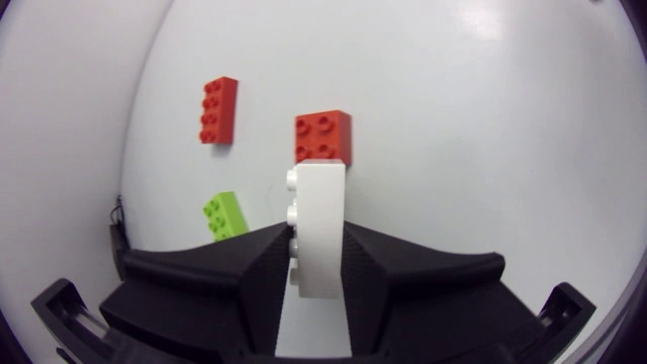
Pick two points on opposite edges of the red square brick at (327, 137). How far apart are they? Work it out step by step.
Actual size: about 3.5 cm
Edge pixels: (294, 137), (351, 137)
Size in pixels = 351 - 294 = 57 px
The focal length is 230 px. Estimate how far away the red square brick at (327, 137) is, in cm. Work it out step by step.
Distance = focal length * actual size / size in pixels = 230 * 3.5 / 57 = 14.1 cm
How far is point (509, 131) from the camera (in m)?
0.091
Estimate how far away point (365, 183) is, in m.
0.140
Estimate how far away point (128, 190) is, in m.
0.498
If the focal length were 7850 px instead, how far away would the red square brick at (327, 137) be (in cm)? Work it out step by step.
Distance = focal length * actual size / size in pixels = 7850 * 3.5 / 57 = 482.0 cm
